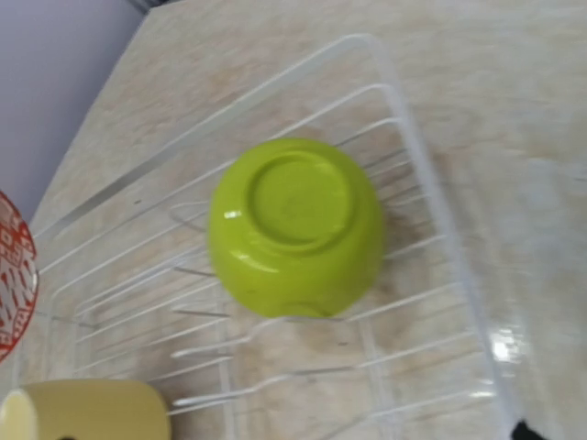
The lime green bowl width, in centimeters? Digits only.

9.7

